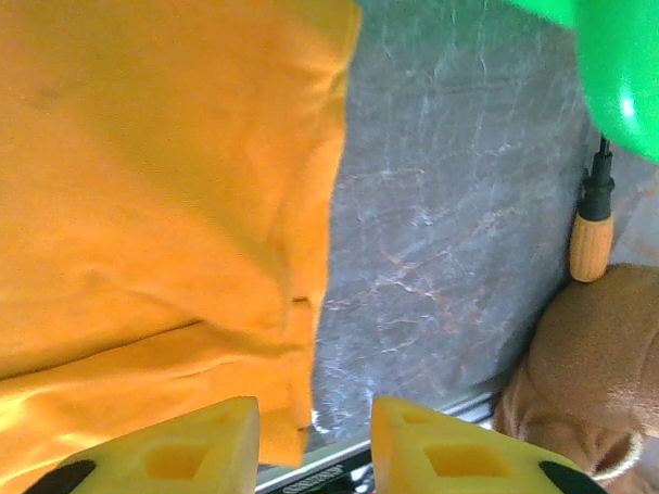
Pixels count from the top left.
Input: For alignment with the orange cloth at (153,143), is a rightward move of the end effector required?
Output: No.
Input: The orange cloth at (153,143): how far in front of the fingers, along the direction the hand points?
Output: 65 mm.
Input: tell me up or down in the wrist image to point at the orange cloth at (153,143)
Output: Up.
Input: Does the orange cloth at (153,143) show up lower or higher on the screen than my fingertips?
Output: Higher.
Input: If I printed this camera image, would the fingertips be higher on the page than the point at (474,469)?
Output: Yes.
